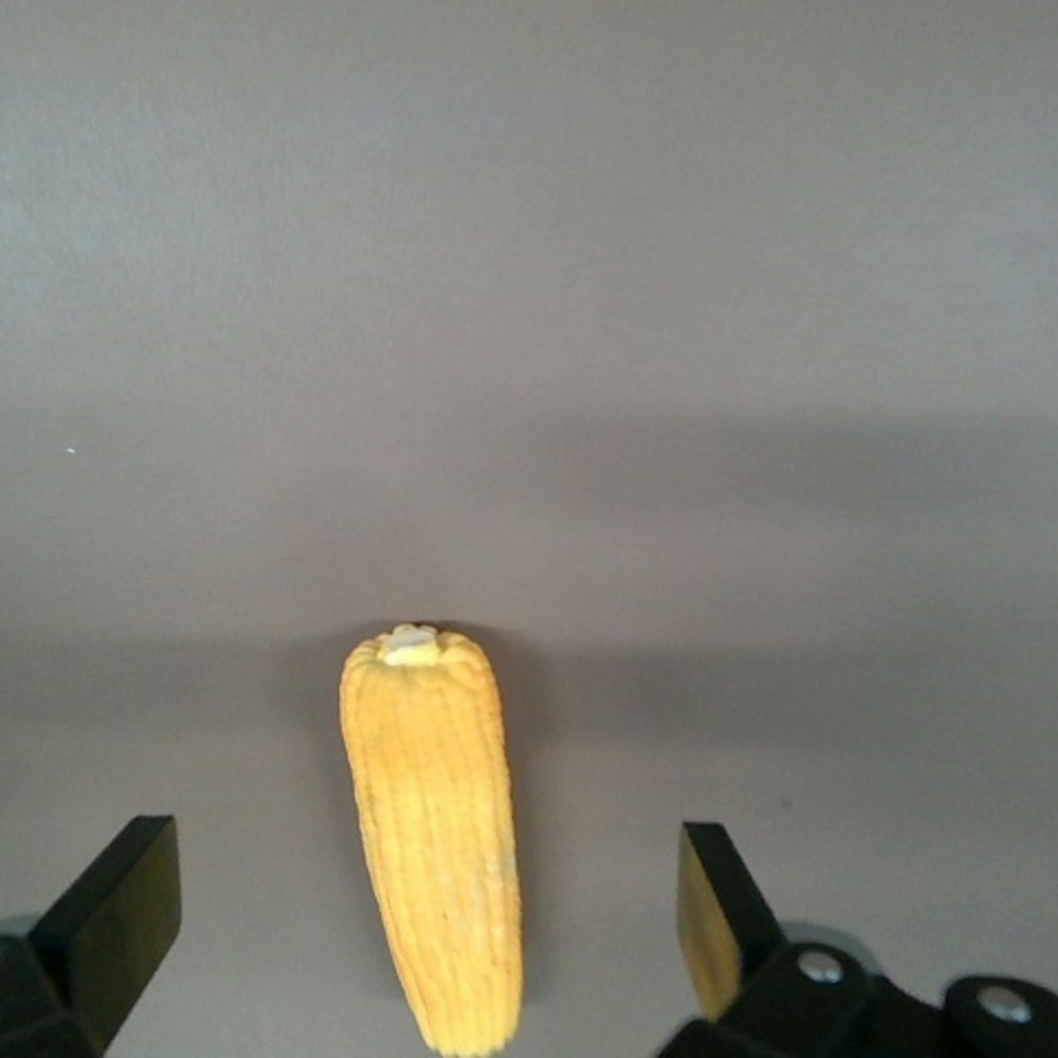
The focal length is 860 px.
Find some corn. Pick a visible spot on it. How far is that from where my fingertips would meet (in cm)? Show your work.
Where the fingertips would meet: at (436, 843), depth ~ 16.4 cm
Corn: at (435, 840), depth ~ 26.2 cm
Ahead = object depth - fingertip depth = 26.2 - 16.4 = 9.8 cm
Right of the fingertips ~ -0.7 cm
Down from the fingertips ~ 3.5 cm
Straight-line distance = sqrt(ahead**2 + right**2 + down**2) = sqrt(9.8**2 + (-0.7)**2 + 3.5**2) = 10.4 cm
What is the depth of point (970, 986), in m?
0.10
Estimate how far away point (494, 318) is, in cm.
26.7
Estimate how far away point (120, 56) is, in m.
0.25
